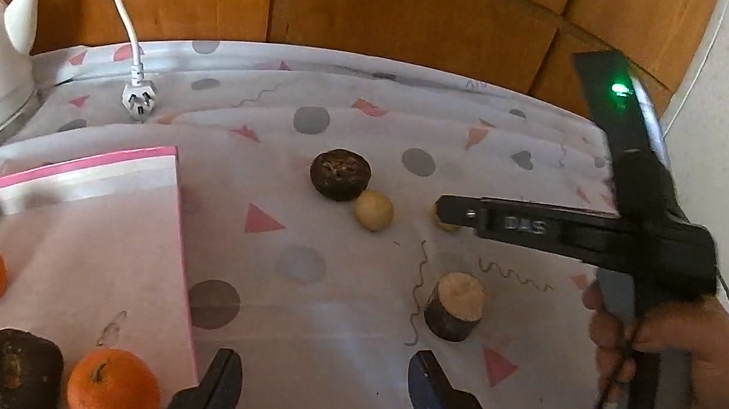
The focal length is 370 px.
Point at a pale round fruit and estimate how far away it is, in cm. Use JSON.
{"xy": [372, 210], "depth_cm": 23.4}
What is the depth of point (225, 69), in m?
0.359
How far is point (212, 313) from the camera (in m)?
0.179
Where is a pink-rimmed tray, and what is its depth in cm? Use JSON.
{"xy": [87, 234], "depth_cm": 19.3}
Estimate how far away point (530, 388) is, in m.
0.185
